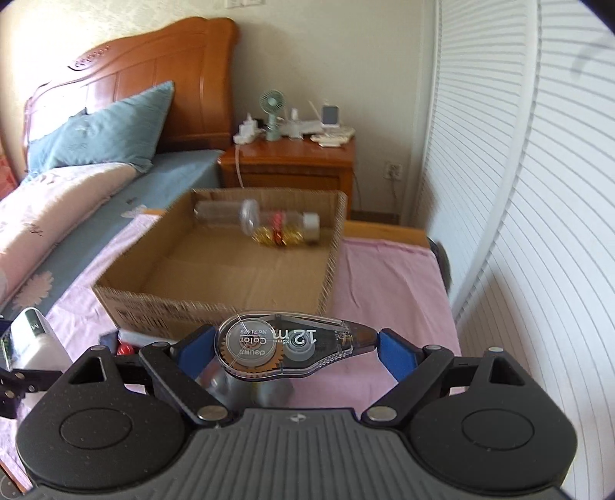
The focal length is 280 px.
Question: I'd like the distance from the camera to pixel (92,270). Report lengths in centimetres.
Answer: 40.3 centimetres

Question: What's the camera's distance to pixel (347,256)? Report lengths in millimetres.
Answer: 406 millimetres

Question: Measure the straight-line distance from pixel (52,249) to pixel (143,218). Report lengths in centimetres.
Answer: 39.7 centimetres

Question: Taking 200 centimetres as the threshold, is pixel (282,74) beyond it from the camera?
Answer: No

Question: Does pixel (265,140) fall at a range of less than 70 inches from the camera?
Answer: Yes

